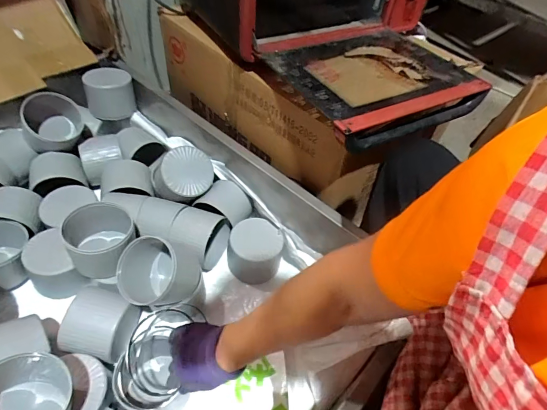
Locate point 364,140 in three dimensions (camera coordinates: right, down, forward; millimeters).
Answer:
(136, -96, 526)

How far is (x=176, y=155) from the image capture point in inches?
26.60

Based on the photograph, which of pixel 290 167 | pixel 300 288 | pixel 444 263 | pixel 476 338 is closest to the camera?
pixel 476 338

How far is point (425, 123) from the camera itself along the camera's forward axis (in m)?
0.572

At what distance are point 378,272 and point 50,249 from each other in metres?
0.572

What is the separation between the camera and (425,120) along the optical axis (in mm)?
572

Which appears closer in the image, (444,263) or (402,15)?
(444,263)

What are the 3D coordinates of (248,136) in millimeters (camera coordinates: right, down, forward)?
(-53, -144, 734)

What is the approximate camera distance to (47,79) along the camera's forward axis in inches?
30.42

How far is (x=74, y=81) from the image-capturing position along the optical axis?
792mm

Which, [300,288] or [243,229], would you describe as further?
[243,229]

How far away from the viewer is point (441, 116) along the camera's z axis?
58.8 centimetres

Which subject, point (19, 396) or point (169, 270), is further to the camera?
point (169, 270)

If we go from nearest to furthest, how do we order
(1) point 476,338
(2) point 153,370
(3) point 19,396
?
(1) point 476,338 < (3) point 19,396 < (2) point 153,370

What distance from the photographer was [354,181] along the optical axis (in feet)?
2.099

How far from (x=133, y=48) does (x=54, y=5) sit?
18.9cm

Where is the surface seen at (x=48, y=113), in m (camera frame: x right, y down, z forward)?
(-0.481, -0.196, 0.750)

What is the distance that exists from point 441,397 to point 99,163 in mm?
713

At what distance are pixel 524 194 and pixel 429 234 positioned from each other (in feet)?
0.257

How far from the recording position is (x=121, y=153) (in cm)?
76.3

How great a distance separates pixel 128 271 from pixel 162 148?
0.321 metres

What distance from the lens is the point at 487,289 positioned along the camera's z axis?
0.606 feet

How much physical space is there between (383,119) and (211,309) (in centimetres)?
44.9
